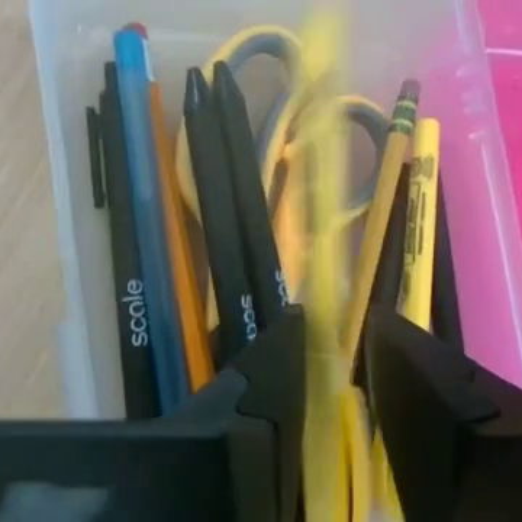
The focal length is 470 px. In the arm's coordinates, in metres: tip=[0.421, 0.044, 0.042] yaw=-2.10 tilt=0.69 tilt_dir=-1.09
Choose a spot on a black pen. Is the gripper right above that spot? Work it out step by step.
Black pen: at (205, 132)
Spot straight below the gripper: (306, 343)
Offset right in the image ≈ -0.028 m
Offset up in the image ≈ 0.056 m
Image right, in the arm's axes = (cos(yaw), sin(yaw)) = (cos(-2.10), sin(-2.10)) = (-0.505, -0.863)
Image up, in the arm's axes = (-sin(yaw), cos(yaw)) = (0.863, -0.505)
Move = offset right × image right + offset up × image up = -0.028 × (-0.505, -0.863) + 0.056 × (0.863, -0.505) = (0.062, -0.004) m
Goal = tip + move = (0.421, 0.044) + (0.062, -0.004) = (0.483, 0.040) m
Length of the move = √(0.062² + (-0.004)²) = 0.062 m
Lined up (within 0.02 m)? 0.062 ≥ 0.02, so no
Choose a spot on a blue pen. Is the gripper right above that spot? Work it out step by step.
Blue pen: at (134, 64)
Spot straight below the gripper: (306, 343)
Offset right in the image ≈ -0.047 m
Offset up in the image ≈ 0.076 m
Image right, in the arm's axes = (cos(yaw), sin(yaw)) = (cos(-2.10), sin(-2.10)) = (-0.505, -0.863)
Image up, in the arm's axes = (-sin(yaw), cos(yaw)) = (0.863, -0.505)
Move = offset right × image right + offset up × image up = -0.047 × (-0.505, -0.863) + 0.076 × (0.863, -0.505) = (0.089, 0.002) m
Goal = tip + move = (0.421, 0.044) + (0.089, 0.002) = (0.510, 0.046) m
Length of the move = √(0.089² + 0.002²) = 0.089 m
Lined up (within 0.02 m)? 0.089 ≥ 0.02, so no
